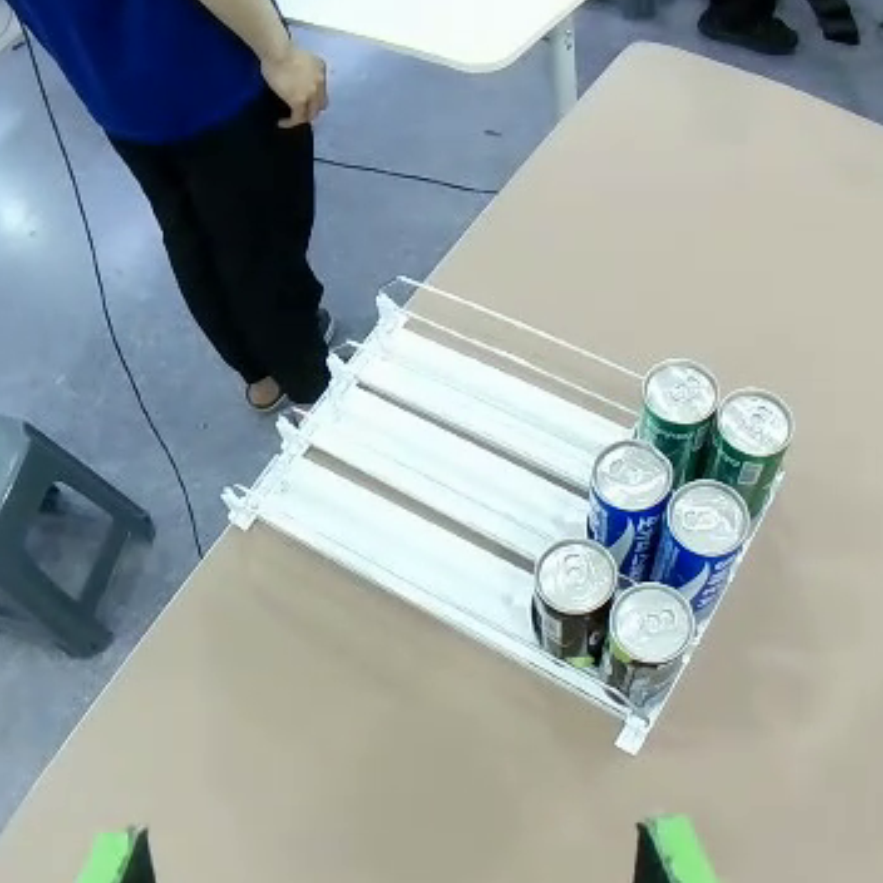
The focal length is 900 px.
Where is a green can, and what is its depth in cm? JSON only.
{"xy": [753, 427], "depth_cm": 55.2}
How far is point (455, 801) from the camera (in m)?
0.631
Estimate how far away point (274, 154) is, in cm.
118.1
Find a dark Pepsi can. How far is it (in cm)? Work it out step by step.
Location: (630, 487)
Endpoints: (589, 501), (663, 516)
Size in the image = √((663 − 589)² + (516 − 501)²) = 76 px
Real size ≈ 4.8 cm
Depth = focal length × real size / size in the image = 900 × 4.8 / 76 = 56.8 cm
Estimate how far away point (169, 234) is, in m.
1.409
